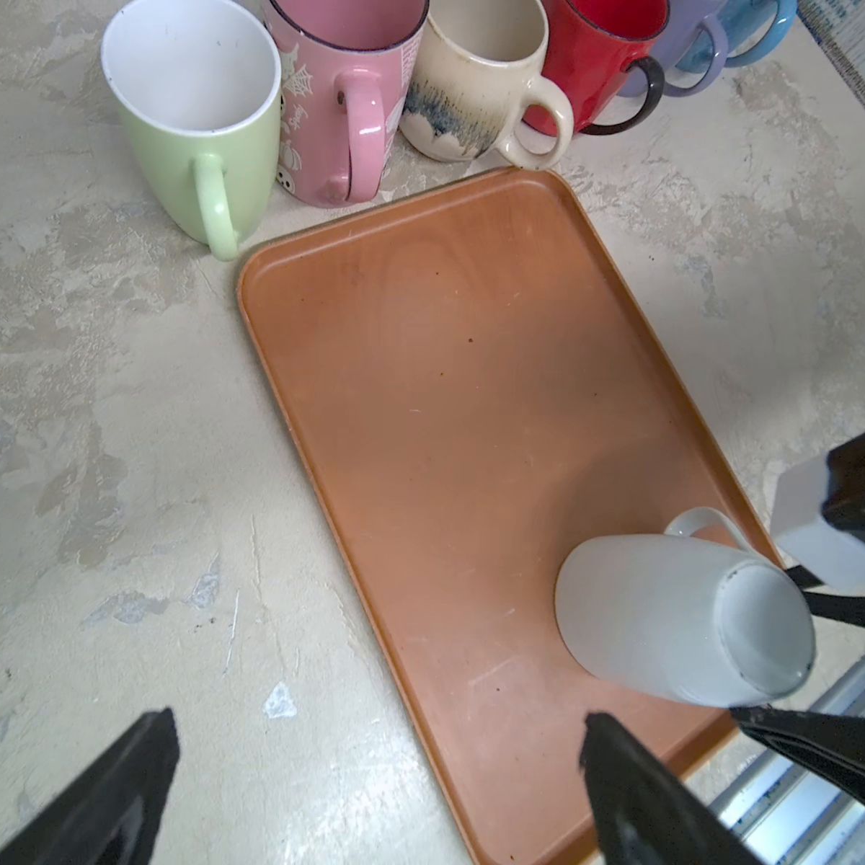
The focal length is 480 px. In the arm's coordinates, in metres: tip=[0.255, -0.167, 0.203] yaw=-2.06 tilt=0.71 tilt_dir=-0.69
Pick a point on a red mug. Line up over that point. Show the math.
Red mug: pixel (582, 55)
Going straight down, the gripper lands at: (317, 592)
Error right in the image ~ 0.172 m
Error up in the image ~ 0.331 m
Image right, in the arm's axes = (cos(yaw), sin(yaw)) = (cos(-2.06), sin(-2.06)) = (-0.470, -0.883)
Image up, in the arm's axes = (-sin(yaw), cos(yaw)) = (0.883, -0.470)
Move = error right * image right + error up * image up = 0.172 * (-0.470, -0.883) + 0.331 * (0.883, -0.470) = (0.211, -0.307) m
New position = tip + move = (0.255, -0.167) + (0.211, -0.307) = (0.466, -0.474) m
Distance to move = sqrt(0.211**2 + (-0.307)**2) = 0.373 m
Already lined up (within 0.02 m)? 0.373 >= 0.02, so no
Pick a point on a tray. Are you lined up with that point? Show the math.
Tray: pixel (500, 430)
Going straight down, the gripper lands at: (317, 592)
Error right in the image ~ 0.119 m
Error up in the image ~ 0.093 m
Image right, in the arm's axes = (cos(yaw), sin(yaw)) = (cos(-2.06), sin(-2.06)) = (-0.470, -0.883)
Image up, in the arm's axes = (-sin(yaw), cos(yaw)) = (0.883, -0.470)
Move = error right * image right + error up * image up = 0.119 * (-0.470, -0.883) + 0.093 * (0.883, -0.470) = (0.026, -0.149) m
New position = tip + move = (0.255, -0.167) + (0.026, -0.149) = (0.281, -0.316) m
Distance to move = sqrt(0.026**2 + (-0.149)**2) = 0.151 m
Lined up (within 0.02 m)? 0.151 >= 0.02, so no
